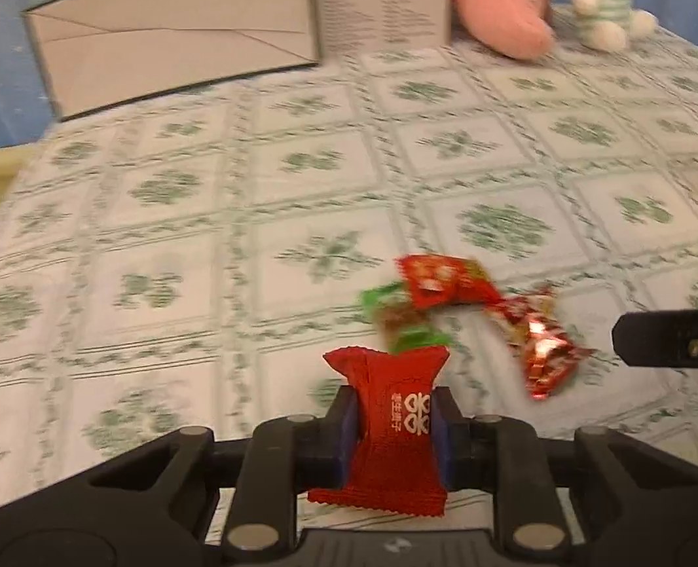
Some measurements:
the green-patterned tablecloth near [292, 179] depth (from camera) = 12.3 in
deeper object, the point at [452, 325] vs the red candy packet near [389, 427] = the point at [452, 325]
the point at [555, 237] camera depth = 10.3 in
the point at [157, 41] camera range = 15.3 in
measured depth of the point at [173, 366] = 8.8 in
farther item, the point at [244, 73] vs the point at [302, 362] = the point at [244, 73]
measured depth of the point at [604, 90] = 15.0 in
